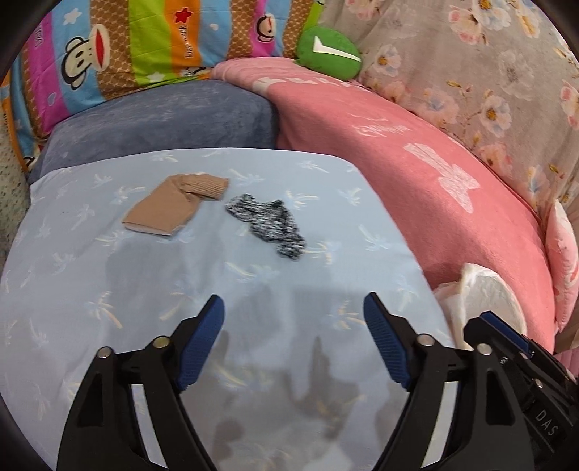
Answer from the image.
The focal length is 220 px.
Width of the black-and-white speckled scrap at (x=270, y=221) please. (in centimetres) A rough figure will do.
5 cm.
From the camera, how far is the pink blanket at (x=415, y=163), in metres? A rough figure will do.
0.40 m.
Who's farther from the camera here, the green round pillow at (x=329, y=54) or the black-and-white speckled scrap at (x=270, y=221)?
The green round pillow.
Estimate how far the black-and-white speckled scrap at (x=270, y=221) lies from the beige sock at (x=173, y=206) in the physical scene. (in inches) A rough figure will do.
5 in.
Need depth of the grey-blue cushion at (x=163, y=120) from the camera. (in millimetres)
417 mm.
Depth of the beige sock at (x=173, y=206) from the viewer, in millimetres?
230 mm.
